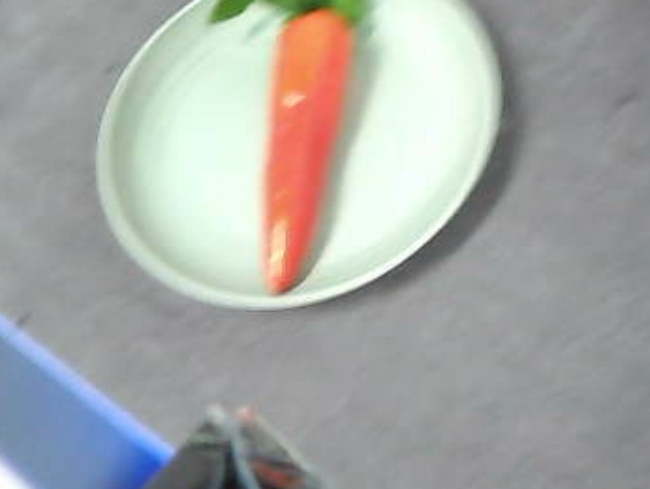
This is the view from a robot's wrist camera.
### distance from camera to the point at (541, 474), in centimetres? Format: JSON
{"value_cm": 35.4}

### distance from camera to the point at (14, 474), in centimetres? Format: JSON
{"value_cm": 39.4}

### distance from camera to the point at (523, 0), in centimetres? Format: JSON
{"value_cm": 45.7}

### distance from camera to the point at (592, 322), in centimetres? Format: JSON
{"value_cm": 37.8}

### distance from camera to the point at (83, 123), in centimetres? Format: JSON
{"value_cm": 47.8}

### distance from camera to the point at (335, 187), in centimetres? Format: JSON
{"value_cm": 42.7}

